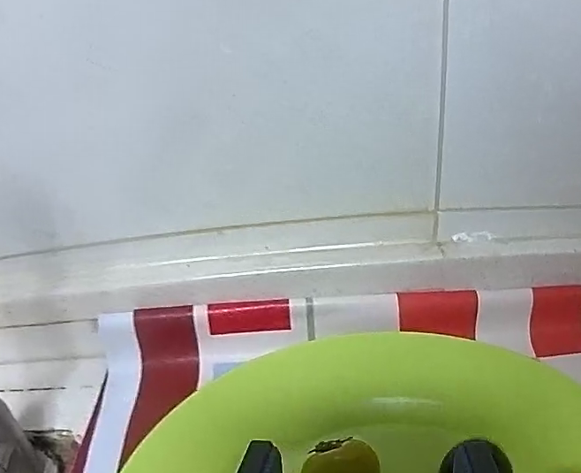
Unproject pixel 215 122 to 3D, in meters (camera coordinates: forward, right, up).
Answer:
(0.243, -0.035, 0.052)

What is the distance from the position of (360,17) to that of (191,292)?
0.15 metres

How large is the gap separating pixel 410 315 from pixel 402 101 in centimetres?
10.4

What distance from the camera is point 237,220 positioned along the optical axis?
10.55 inches

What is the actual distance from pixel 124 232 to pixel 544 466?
0.735 ft

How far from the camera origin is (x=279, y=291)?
26.8cm

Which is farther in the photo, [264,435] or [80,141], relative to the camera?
[80,141]

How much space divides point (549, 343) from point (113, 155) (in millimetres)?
239

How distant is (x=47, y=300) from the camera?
271mm

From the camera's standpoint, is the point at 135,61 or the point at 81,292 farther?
the point at 81,292

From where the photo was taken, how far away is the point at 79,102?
0.23 meters

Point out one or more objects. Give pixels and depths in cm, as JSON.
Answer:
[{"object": "lime green plate", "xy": [399, 372], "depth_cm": 22.9}, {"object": "white tiled wall", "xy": [445, 71], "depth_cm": 23.0}, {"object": "green fruit", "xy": [340, 470], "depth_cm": 17.7}]

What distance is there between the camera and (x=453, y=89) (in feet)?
0.77

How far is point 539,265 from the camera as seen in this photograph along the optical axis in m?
0.26

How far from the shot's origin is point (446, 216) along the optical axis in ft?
0.87

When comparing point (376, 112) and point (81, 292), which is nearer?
point (376, 112)

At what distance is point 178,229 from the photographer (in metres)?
0.27

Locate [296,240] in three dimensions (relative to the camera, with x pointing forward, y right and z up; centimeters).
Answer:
(27.0, 0.3, -0.2)
